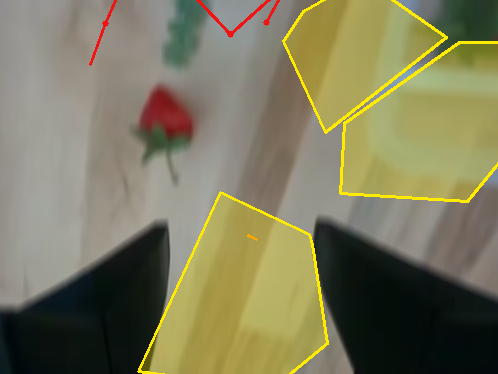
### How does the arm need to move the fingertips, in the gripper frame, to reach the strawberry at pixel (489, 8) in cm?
Right: 11.5 centimetres, then up: 7.0 centimetres, then forward: 7.9 centimetres

